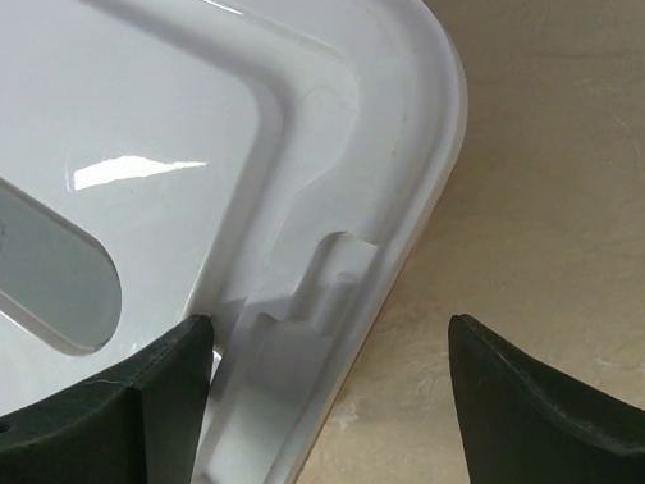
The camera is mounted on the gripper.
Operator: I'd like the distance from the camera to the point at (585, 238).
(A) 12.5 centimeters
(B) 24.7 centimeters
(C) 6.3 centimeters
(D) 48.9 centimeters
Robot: (B)
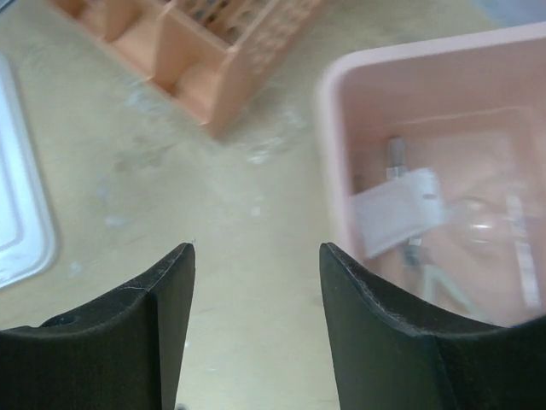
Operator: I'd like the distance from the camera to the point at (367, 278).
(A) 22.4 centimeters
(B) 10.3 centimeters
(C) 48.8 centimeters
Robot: (B)
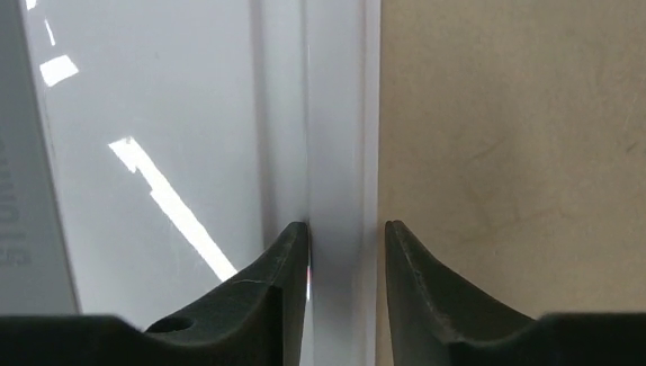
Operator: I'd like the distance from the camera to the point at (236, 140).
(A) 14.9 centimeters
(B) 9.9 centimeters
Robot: (A)
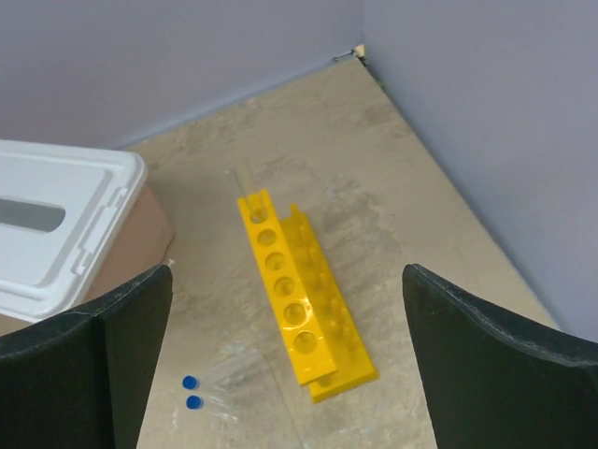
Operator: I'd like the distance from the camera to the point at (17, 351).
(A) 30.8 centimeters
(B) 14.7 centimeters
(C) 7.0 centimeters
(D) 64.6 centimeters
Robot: (C)
